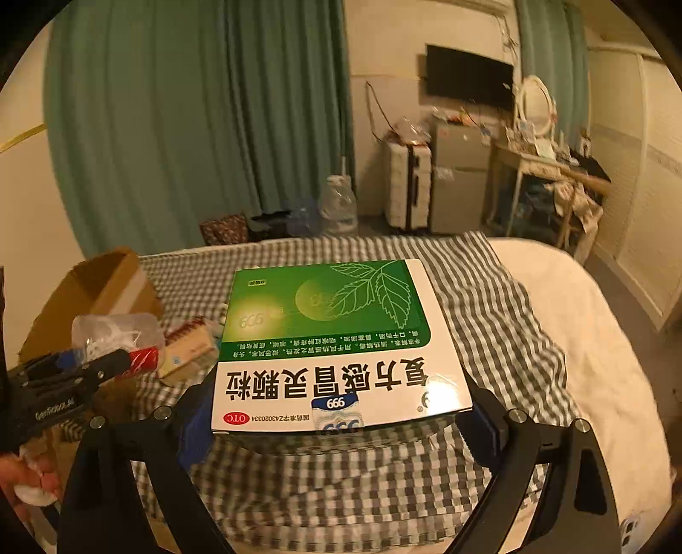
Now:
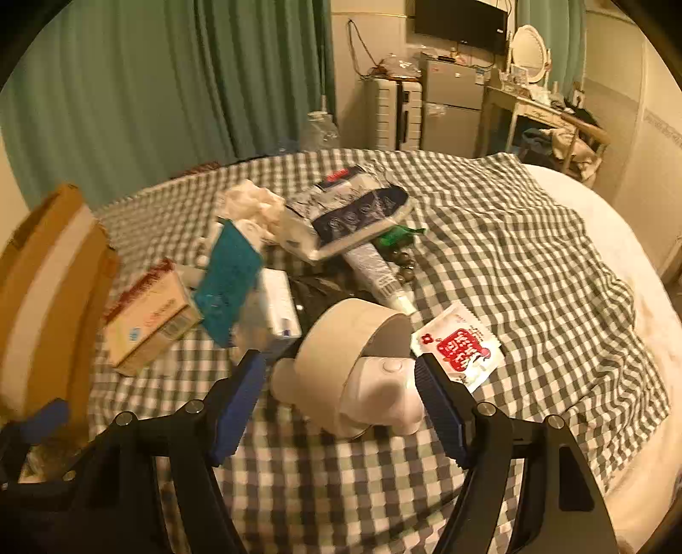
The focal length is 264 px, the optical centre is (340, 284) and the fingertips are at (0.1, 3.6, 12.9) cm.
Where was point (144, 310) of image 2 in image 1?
[184, 346]
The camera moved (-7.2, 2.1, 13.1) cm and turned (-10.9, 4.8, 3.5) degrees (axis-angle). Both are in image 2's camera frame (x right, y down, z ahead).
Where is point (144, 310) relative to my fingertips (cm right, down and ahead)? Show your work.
Same point in image 1: (184, 346)
Lens distortion: too large to triangulate
Depth ≈ 18.8 cm
Right of the camera ≈ -17.6 cm
Down from the camera ≈ 2.3 cm
Offset = (right, down, depth) − fingertips = (-17.6, 2.3, 18.8) − (0.1, 3.6, 12.9) = (-17.7, -1.3, 5.9) cm
Between the fingers? no
